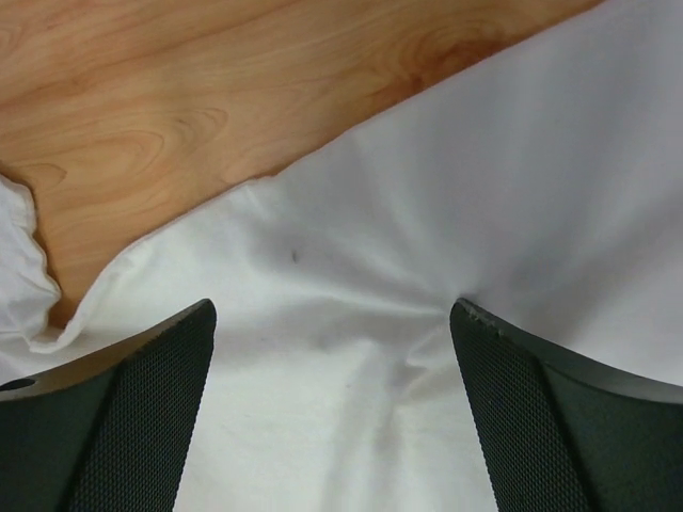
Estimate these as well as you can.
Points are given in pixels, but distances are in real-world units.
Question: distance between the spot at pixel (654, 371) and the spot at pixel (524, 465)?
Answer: 79 mm

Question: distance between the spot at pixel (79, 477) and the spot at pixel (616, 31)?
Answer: 147 mm

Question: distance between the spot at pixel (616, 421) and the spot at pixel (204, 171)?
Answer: 146 mm

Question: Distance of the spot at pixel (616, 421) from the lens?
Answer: 63 mm

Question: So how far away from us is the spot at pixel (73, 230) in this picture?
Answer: 203 mm

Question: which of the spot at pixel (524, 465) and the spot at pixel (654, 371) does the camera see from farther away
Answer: the spot at pixel (654, 371)

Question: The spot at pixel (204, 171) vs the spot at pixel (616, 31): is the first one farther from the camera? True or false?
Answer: true

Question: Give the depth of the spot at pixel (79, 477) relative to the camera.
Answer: 71 mm

